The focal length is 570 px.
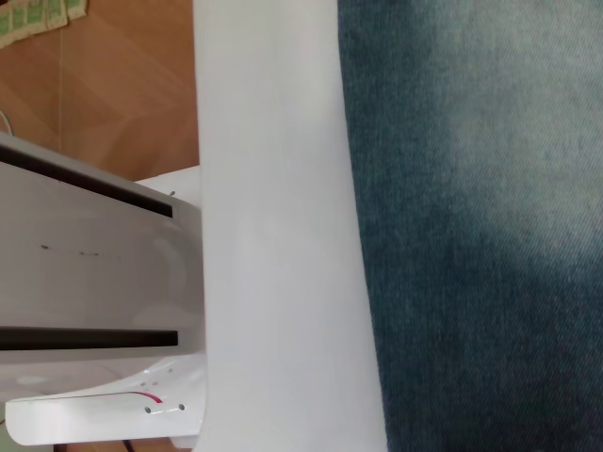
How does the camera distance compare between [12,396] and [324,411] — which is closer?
[324,411]

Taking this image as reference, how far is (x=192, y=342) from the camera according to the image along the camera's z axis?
0.675 m

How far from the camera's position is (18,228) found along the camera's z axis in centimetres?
46.5

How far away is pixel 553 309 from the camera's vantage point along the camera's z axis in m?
0.201

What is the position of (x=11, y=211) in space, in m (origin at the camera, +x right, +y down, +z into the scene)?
(-0.238, -0.013, 0.464)

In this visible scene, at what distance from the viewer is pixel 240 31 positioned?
0.271 metres

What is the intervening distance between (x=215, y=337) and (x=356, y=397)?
0.067 metres

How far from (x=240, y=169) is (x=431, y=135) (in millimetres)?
86

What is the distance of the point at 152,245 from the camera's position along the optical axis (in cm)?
62.7

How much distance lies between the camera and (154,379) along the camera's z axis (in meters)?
0.796

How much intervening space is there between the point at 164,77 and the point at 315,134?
3.604ft

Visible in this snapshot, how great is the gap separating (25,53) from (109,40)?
0.267 metres

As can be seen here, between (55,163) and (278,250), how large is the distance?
0.366 metres

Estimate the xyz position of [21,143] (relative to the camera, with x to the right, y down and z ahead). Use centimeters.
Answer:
(-24.8, -7.3, 49.9)

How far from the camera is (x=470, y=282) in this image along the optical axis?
0.693ft

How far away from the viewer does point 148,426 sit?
836 mm

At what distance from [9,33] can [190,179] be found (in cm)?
94.9

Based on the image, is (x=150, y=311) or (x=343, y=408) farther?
(x=150, y=311)

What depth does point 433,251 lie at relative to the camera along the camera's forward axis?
218 millimetres

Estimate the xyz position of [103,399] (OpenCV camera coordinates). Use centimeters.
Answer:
(-31.0, 26.2, 87.2)
